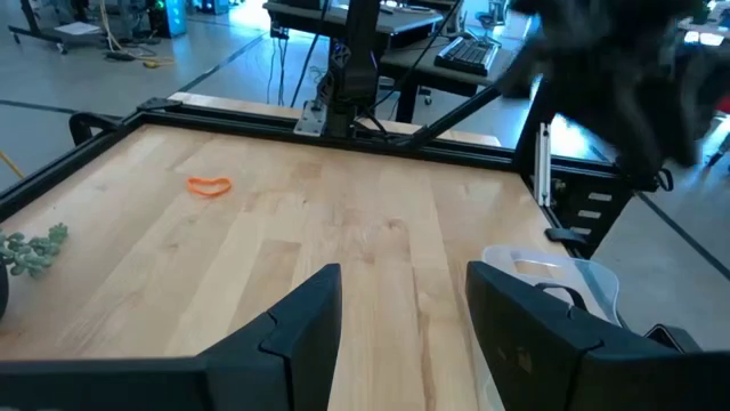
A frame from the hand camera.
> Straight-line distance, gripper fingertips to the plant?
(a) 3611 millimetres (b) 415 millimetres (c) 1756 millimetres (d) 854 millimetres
b
